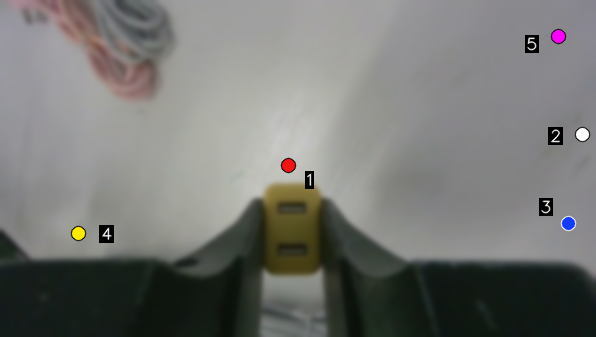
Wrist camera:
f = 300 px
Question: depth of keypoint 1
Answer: That's 26.7 cm.

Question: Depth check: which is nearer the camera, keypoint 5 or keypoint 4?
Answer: The closer one is keypoint 5.

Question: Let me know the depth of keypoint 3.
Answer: It's roughly 19.5 cm from the lens.

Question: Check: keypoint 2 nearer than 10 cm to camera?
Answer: No

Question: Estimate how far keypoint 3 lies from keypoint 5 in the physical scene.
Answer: Straight line: 11.8 cm.

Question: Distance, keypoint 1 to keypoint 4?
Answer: I get 32.3 cm.

